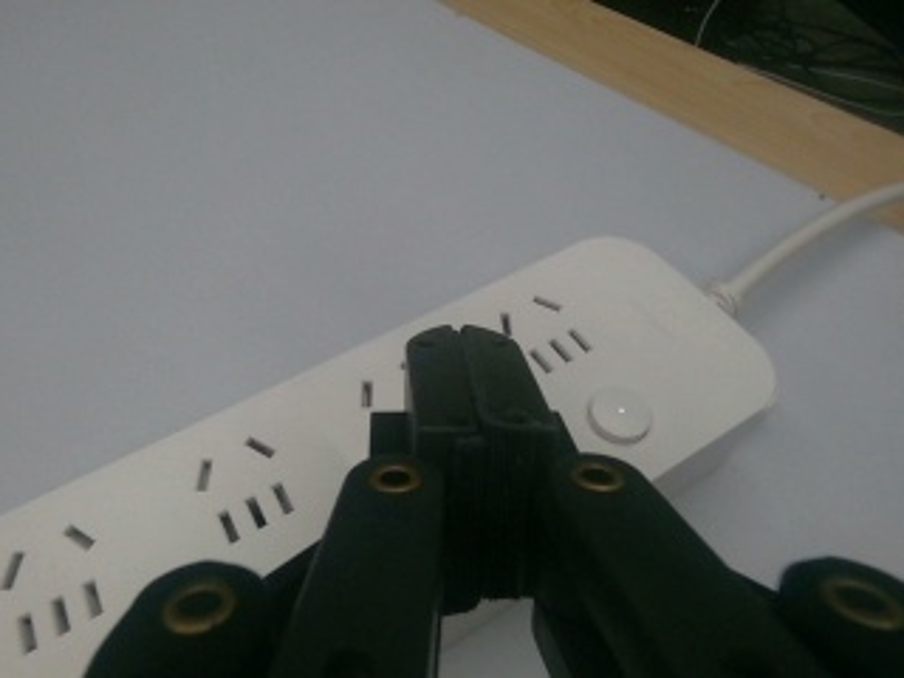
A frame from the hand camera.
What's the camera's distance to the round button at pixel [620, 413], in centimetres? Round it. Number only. 15
